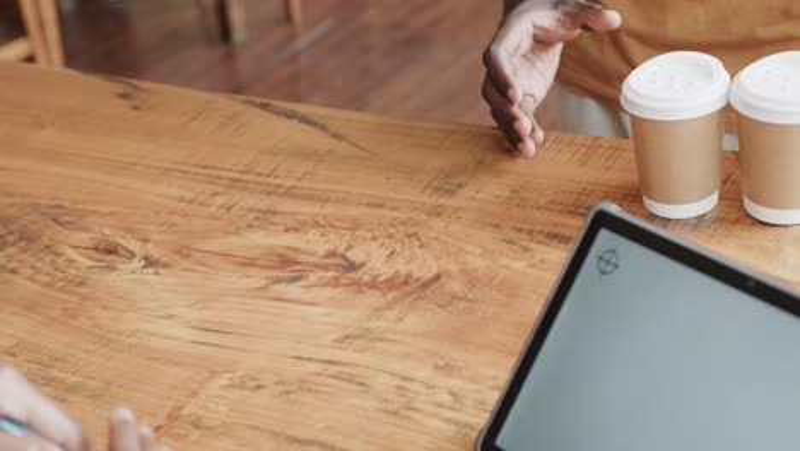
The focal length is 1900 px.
The longest visible dimension of the white plastic cup lid at 676,87 is 0.09 metres.
The camera's distance to the white plastic cup lid at 676,87 comes out to 1.49 metres.
In reality, the second takeaway coffee cup at 677,130 is 0.07 metres wide.
End to end, the second takeaway coffee cup at 677,130 spans about 0.13 metres.
